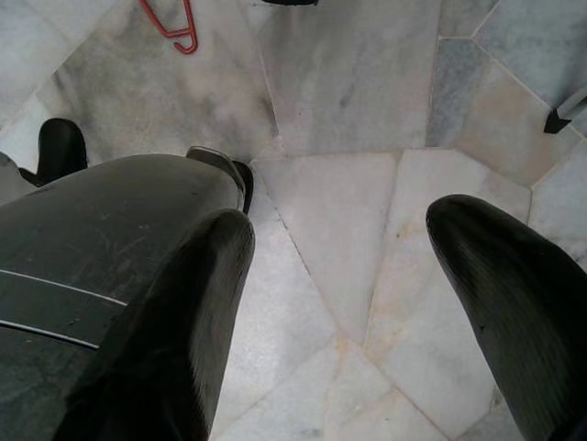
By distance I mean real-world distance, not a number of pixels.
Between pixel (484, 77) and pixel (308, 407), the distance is 25 inches.
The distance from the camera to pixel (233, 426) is 27 inches.
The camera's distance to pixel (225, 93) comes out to 23 inches.
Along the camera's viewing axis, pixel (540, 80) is 23 inches out.
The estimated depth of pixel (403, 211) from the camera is 25 inches.
